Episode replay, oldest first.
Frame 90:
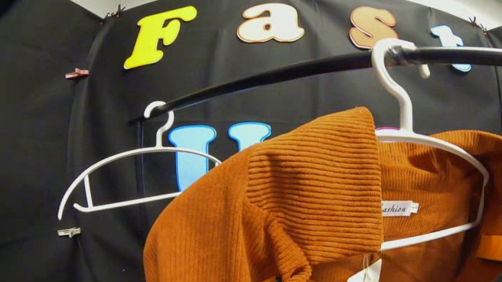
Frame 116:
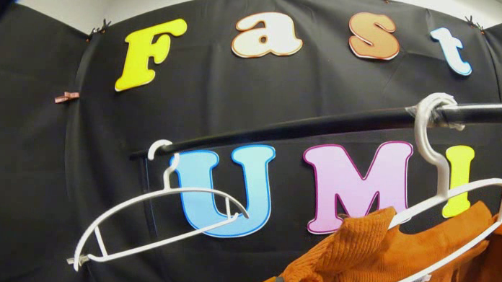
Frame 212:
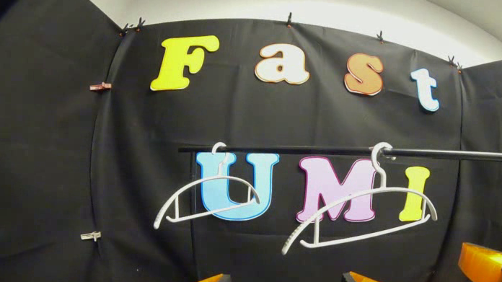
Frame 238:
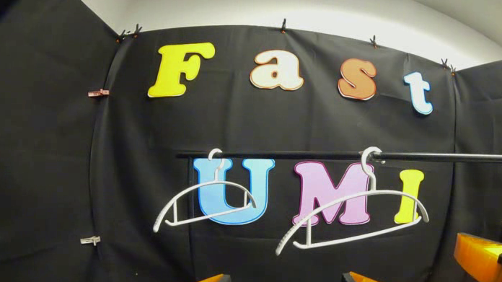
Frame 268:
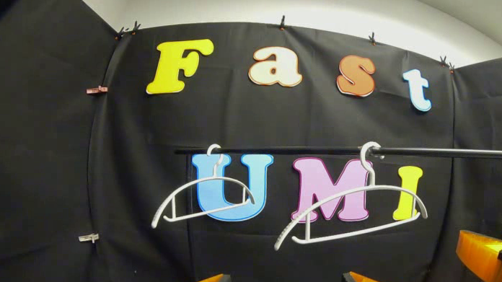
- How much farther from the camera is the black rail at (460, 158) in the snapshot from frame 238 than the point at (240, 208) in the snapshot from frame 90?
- 18.6 cm
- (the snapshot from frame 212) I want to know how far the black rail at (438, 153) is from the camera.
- 31.8 cm
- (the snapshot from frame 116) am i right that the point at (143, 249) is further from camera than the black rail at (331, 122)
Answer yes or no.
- Yes
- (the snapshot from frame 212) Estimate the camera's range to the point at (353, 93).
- 99.4 cm
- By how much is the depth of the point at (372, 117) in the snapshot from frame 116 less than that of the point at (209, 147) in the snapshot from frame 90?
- 57.5 cm
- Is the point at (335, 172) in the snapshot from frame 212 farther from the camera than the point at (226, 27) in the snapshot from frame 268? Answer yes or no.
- No
